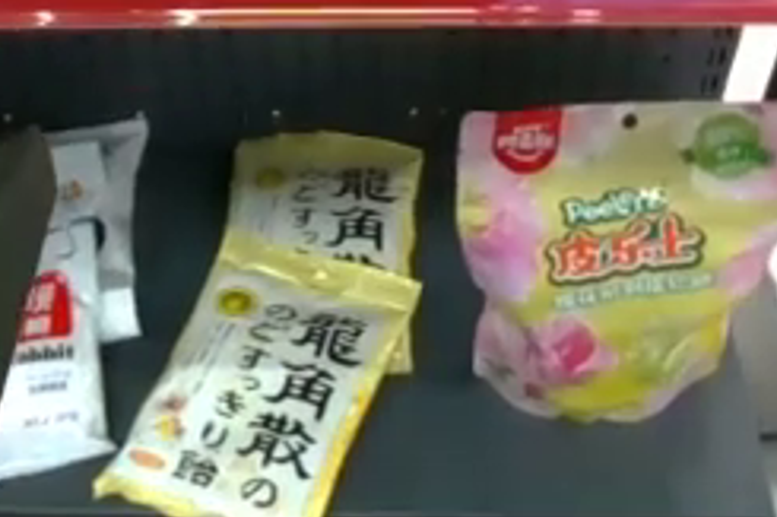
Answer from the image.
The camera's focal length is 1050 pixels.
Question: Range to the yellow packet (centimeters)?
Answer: 61.6 centimetres

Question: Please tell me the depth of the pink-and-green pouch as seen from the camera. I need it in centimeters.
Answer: 53.6 centimetres

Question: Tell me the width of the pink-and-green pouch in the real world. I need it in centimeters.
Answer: 15.8 centimetres

